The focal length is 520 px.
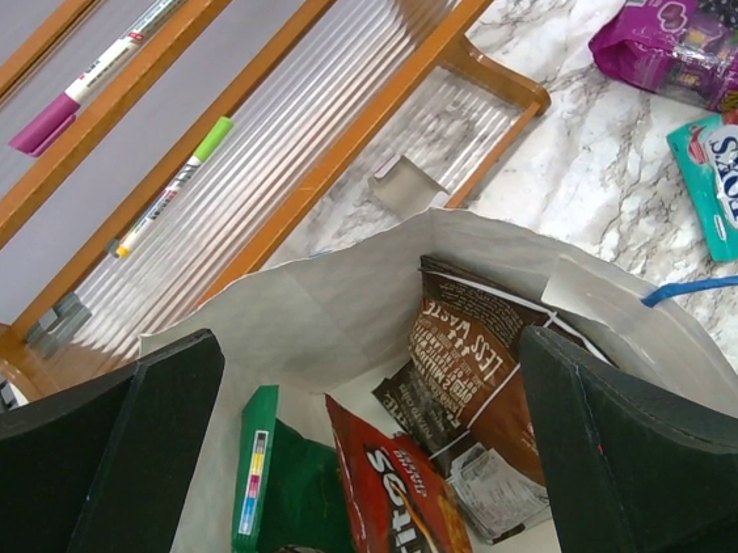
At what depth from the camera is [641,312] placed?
221 mm

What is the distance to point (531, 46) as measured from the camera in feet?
1.83

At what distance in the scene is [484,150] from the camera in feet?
1.76

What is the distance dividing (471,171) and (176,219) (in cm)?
29.2

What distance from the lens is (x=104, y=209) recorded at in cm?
43.4

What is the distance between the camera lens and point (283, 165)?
41.5 cm

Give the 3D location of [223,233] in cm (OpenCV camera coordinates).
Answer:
(-11.4, -3.3, 40.9)

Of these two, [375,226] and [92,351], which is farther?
[375,226]

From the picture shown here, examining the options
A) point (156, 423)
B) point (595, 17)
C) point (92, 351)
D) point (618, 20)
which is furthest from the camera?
point (595, 17)

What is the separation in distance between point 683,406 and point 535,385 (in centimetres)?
5.1

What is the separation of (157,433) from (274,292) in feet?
0.52

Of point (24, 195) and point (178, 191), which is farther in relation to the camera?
point (178, 191)

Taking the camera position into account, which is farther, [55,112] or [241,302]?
[55,112]

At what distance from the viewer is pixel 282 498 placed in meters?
0.33

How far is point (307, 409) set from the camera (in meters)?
0.46

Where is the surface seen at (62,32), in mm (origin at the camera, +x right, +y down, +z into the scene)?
(-189, -151, 323)

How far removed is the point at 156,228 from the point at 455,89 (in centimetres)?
35.1

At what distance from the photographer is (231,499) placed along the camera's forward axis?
0.29 metres

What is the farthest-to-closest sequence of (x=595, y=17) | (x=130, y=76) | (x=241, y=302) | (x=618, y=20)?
1. (x=595, y=17)
2. (x=618, y=20)
3. (x=130, y=76)
4. (x=241, y=302)

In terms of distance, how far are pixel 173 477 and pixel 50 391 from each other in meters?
0.34

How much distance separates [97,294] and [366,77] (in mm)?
282

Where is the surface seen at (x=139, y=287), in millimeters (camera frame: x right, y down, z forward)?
(-183, 9, 417)

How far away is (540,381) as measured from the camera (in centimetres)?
13.0
